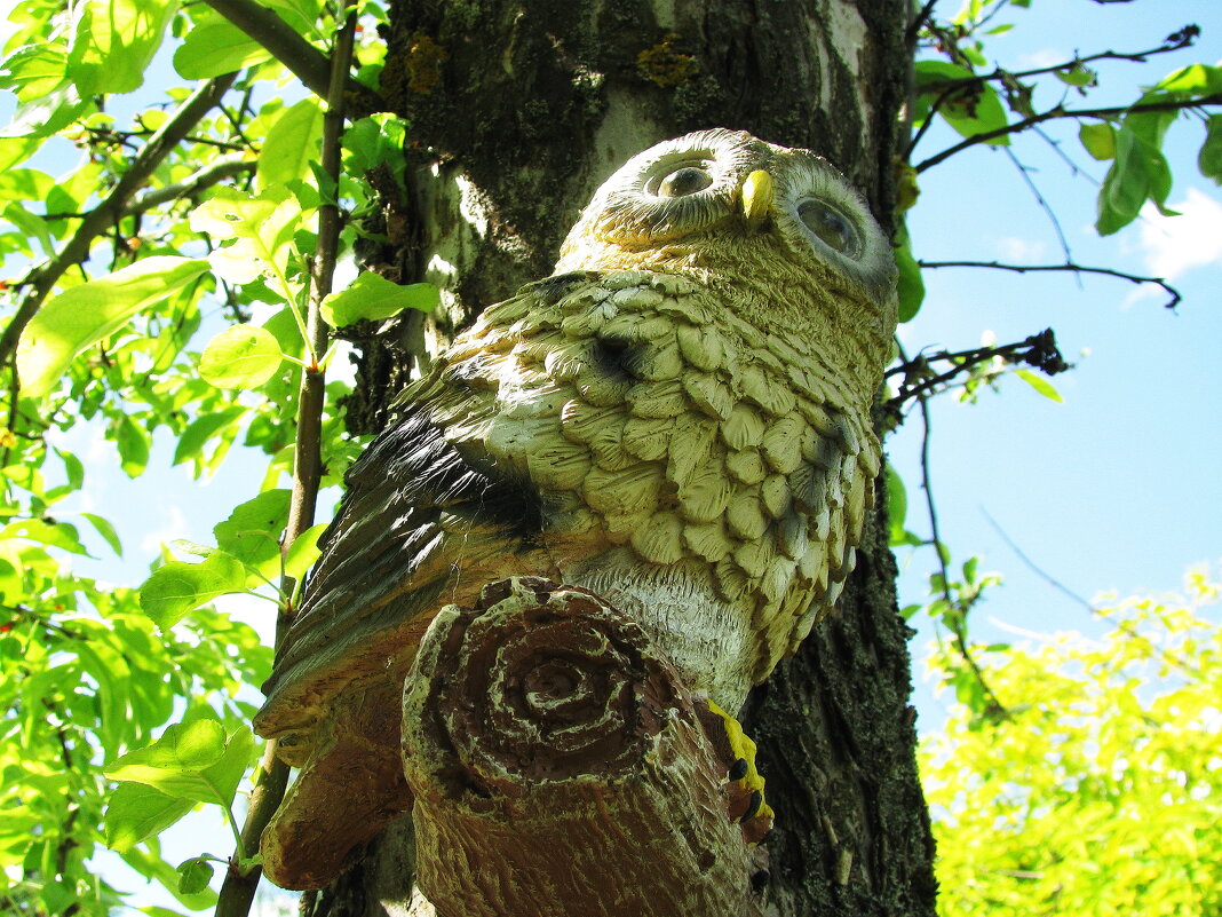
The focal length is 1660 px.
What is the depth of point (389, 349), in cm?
67.6
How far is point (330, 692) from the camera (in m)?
0.513
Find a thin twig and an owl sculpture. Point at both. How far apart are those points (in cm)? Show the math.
Thin twig: at (942, 563), depth ≈ 91.9 cm
Owl sculpture: at (610, 460), depth ≈ 51.4 cm
Difference in the image plane ≈ 19.3 cm
Depth difference = 91.9 - 51.4 = 40.5 cm
Total distance = sqrt(difference in the image plane^2 + depth difference^2) = sqrt(19.3^2 + 40.5^2) = 44.9 cm
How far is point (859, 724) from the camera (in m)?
0.643
